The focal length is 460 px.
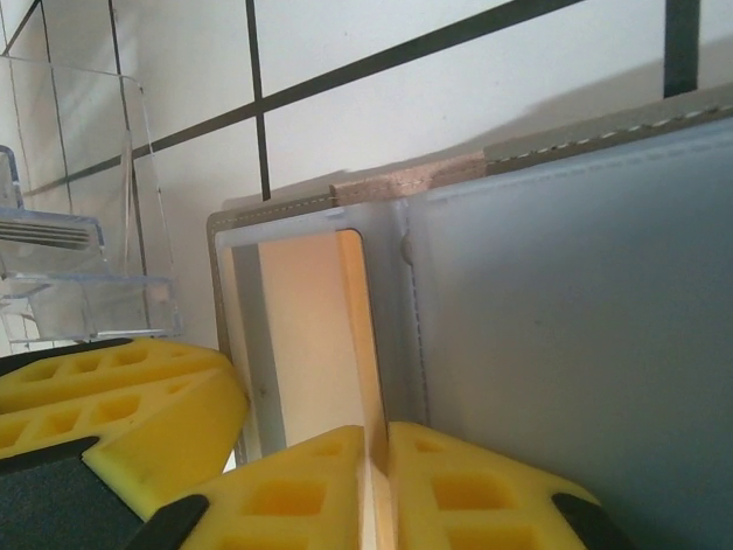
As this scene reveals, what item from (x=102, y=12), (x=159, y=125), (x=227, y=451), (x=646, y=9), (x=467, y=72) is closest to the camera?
(x=646, y=9)

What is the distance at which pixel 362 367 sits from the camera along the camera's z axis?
0.092 m

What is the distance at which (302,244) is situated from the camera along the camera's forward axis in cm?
10.2

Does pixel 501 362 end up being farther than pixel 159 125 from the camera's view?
No

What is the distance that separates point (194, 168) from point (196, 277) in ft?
0.127

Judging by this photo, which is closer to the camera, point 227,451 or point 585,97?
point 585,97

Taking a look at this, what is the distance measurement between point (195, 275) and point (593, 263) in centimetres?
14.2

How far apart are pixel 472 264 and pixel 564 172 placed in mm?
20

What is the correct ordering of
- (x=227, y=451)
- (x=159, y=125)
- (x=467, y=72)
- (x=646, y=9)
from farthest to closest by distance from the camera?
(x=159, y=125) → (x=227, y=451) → (x=467, y=72) → (x=646, y=9)

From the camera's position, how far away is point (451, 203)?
7.8 centimetres

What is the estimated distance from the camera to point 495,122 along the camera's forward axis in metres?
0.081

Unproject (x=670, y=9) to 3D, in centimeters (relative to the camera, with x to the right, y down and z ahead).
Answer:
(4.1, -3.6, 6.2)

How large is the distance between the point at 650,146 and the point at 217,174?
125 mm

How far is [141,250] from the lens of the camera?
0.193 meters

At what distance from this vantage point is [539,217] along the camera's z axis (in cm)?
6.7

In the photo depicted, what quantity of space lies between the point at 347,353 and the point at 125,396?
0.195 ft

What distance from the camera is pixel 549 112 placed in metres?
0.075

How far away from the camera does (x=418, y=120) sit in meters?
0.093

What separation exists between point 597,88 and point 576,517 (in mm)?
61

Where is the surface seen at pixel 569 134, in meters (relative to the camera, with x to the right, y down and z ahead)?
(0.032, -0.022, 0.072)

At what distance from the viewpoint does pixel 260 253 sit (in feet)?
0.374

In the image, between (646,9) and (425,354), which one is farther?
(425,354)

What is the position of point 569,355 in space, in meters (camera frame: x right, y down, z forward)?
(0.029, 0.011, 0.065)
